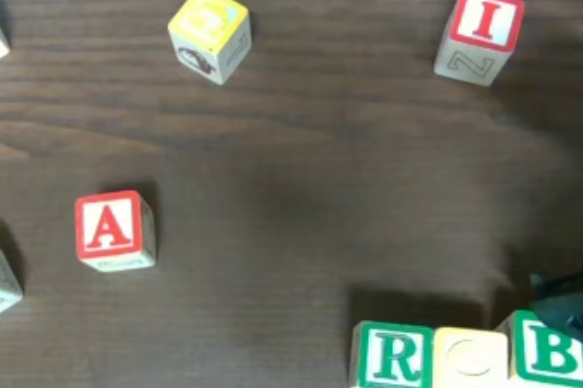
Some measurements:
**Question:** width of the yellow-topped cube at x=208, y=28?
Options: 84 millimetres | 20 millimetres | 41 millimetres | 175 millimetres
**Answer:** 41 millimetres

**Question:** Which is further off, the yellow-faced wooden cube at x=469, y=350 or the yellow-topped cube at x=208, y=28?
Options: the yellow-topped cube | the yellow-faced wooden cube
**Answer:** the yellow-topped cube

**Question:** What distance separates the yellow-faced wooden cube at x=469, y=350 from the yellow-topped cube at x=208, y=28?
Options: 56 millimetres | 190 millimetres | 103 millimetres | 30 millimetres
**Answer:** 190 millimetres

